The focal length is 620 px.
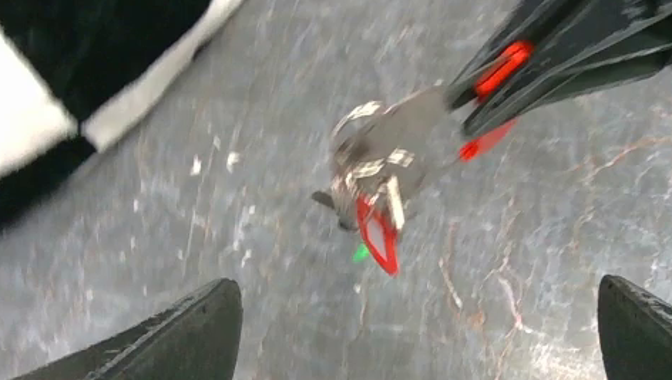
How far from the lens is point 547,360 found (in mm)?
360

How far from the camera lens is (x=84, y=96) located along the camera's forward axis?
38.0 centimetres

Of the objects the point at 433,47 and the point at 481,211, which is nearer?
the point at 481,211

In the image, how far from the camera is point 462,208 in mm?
409

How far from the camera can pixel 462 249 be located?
39.7 cm

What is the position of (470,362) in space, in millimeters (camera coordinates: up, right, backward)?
(-105, 82, -365)

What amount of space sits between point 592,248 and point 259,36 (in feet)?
0.954

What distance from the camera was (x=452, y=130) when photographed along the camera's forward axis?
0.707 ft

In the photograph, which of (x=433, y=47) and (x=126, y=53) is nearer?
(x=126, y=53)

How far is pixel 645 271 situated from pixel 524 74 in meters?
0.249

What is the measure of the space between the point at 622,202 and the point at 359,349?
0.205 m

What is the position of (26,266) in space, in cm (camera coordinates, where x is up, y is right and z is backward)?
(-4.9, -19.2, -41.4)

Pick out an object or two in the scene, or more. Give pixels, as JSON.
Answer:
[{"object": "red-headed key", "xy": [379, 234]}, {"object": "silver wire rings", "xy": [376, 148]}]

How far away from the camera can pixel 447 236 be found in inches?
15.79

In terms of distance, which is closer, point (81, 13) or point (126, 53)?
point (81, 13)

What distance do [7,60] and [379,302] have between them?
0.243 m

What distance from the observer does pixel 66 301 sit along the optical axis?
0.402m

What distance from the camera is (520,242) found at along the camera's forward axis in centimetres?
39.6
